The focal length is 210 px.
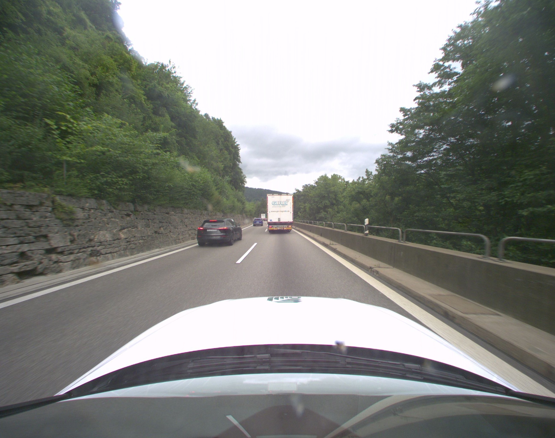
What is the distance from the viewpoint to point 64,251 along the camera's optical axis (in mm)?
6011

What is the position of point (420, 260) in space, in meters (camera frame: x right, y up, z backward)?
(3.22, -0.99, -4.81)

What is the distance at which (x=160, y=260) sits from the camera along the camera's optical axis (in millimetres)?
8143

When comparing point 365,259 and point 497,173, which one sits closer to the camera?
point 365,259

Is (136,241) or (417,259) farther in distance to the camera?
(136,241)

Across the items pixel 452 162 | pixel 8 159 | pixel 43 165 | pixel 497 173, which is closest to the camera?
pixel 8 159

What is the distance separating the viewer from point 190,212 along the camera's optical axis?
614 inches

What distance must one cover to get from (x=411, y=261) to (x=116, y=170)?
461 inches

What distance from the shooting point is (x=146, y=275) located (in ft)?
19.1

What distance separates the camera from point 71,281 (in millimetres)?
5273

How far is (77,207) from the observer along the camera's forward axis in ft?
21.5

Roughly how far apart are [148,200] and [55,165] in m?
3.74

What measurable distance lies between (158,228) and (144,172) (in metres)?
2.85

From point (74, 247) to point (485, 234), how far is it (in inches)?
611

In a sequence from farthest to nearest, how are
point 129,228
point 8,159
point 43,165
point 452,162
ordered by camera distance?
point 452,162 > point 129,228 > point 43,165 > point 8,159

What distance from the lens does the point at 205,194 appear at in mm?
18177

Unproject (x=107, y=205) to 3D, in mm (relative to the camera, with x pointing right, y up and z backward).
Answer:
(-6696, 471, -7982)

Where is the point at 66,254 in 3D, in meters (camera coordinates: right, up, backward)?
(-6.24, -1.05, -6.04)

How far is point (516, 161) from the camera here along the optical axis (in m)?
7.74

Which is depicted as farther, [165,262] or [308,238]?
[308,238]

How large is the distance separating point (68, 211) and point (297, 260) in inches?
294

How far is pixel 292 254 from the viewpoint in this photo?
8939 millimetres

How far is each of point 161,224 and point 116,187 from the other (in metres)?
3.38
